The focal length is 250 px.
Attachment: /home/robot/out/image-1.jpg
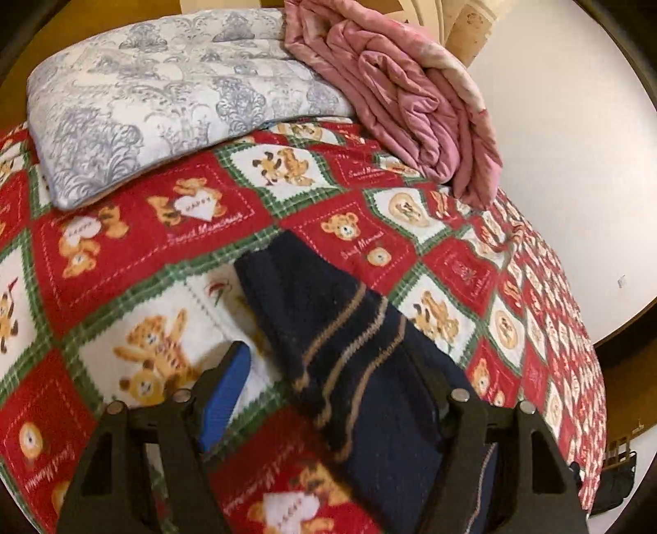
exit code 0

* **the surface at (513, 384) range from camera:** 18.9 centimeters.
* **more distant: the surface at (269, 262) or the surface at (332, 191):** The surface at (332, 191).
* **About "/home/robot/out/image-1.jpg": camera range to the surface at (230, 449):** 8.5 centimeters.
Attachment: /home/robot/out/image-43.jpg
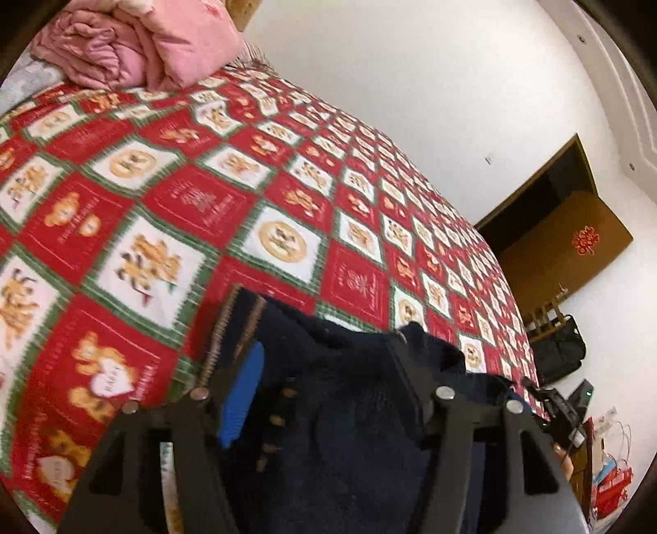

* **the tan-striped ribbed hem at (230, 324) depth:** 15.1 centimeters.
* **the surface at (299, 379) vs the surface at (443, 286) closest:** The surface at (299, 379).
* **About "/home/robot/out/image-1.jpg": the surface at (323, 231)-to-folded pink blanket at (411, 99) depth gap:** 8.7 centimeters.
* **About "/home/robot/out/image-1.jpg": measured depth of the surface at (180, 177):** 15.0 centimeters.
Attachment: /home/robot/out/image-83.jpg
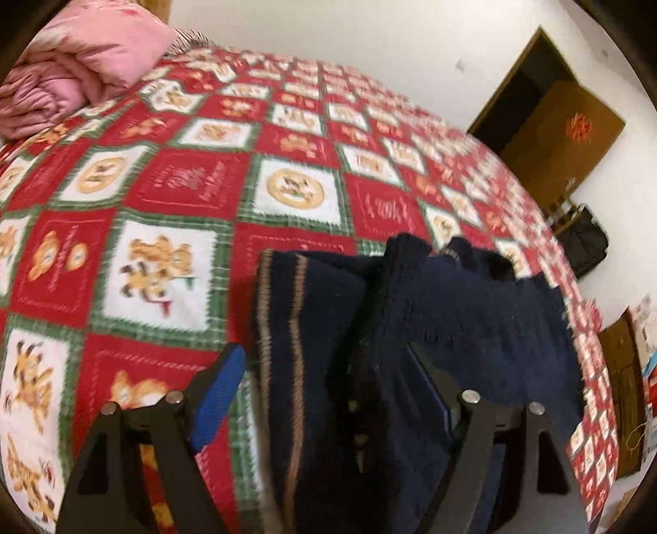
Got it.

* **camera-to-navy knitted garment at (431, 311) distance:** 16.5 centimeters.
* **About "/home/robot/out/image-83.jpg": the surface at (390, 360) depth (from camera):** 13.5 centimeters.
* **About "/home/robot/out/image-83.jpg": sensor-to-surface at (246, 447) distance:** 10.4 centimeters.
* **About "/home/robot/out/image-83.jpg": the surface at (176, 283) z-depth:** 13.5 centimeters.
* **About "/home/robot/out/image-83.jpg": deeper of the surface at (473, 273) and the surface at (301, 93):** The surface at (301, 93).
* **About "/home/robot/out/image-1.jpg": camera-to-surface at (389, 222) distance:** 21.9 centimeters.
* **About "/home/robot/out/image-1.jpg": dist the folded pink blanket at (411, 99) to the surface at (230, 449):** 40.8 centimeters.
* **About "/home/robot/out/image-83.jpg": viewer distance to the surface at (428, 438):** 10.7 centimeters.
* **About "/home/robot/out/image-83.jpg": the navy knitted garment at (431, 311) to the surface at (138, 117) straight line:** 37.4 centimeters.
